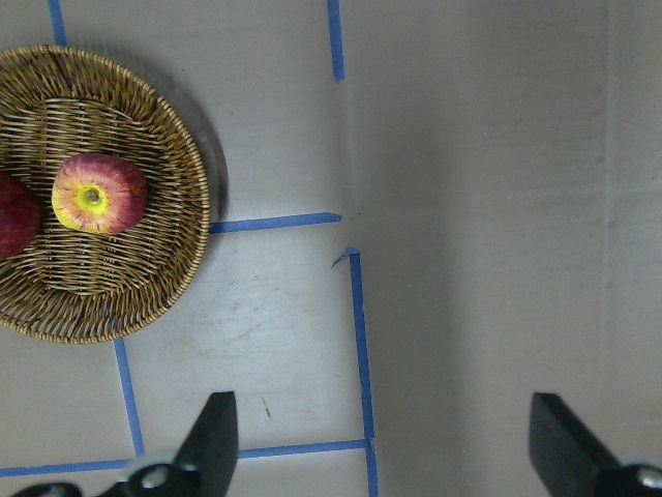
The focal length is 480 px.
Question: From point 176,347, how far is point 411,308?
A) 2.278 metres B) 0.232 metres C) 1.064 metres D) 0.497 metres
Answer: B

Question: So is point 287,296 further from the camera than 0.8 metres, would you say?
A) Yes B) No
Answer: B

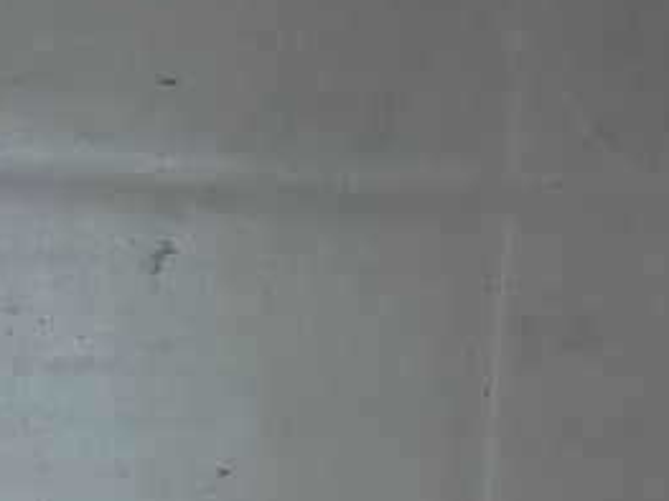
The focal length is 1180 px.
Question: From point 311,39, how far is point 176,461?
A) 0.074 metres B) 0.157 metres
Answer: B

Question: So is point 520,3 further from the camera than 0.17 metres, would you say?
A) Yes B) No
Answer: A

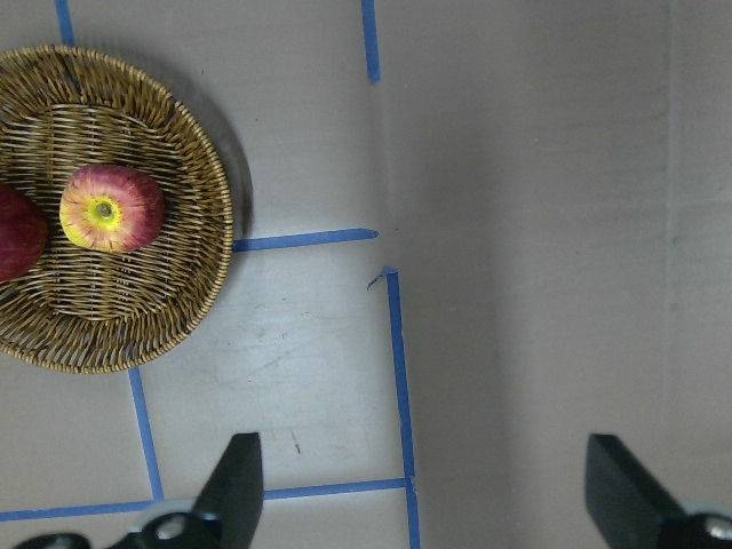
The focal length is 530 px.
Question: From point 553,88, how far is point 611,74?
A) 0.443 metres B) 0.047 metres C) 0.100 metres D) 0.210 metres
Answer: B

Question: So is point 627,349 further from the camera than 0.23 metres, would you say?
A) No B) Yes
Answer: B

